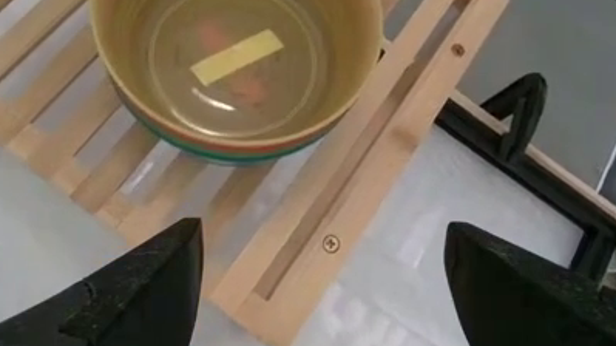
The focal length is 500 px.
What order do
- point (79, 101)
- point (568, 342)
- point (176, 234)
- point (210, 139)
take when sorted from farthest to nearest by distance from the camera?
1. point (79, 101)
2. point (210, 139)
3. point (176, 234)
4. point (568, 342)

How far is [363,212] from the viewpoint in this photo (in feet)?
0.846

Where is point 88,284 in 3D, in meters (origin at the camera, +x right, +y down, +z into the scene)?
(-0.032, 0.016, 0.072)

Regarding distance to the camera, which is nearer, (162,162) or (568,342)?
(568,342)

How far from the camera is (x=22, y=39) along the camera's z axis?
9.80 inches

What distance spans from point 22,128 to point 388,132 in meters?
0.187

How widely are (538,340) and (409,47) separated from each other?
0.235m

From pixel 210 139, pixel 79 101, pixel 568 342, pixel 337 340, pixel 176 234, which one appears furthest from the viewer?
pixel 337 340

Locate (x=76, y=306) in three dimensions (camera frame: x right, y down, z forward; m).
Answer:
(-0.031, 0.018, 0.066)

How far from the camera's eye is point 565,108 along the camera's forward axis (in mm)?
1571

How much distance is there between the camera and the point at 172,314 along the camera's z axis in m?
0.084

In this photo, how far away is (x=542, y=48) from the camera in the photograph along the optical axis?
1614 millimetres

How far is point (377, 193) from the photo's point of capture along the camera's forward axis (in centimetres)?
26.2

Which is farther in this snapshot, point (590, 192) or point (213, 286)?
point (590, 192)

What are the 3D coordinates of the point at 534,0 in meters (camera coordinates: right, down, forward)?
(0.750, -0.572, 1.661)

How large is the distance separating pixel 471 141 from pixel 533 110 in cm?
5.8

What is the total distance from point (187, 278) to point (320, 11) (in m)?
0.176

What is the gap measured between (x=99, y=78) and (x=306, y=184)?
123 mm

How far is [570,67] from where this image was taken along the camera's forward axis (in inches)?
63.73

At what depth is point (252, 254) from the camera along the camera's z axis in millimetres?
244

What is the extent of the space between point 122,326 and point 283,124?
0.575 feet

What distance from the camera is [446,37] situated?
29.7 centimetres

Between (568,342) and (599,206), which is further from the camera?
(599,206)
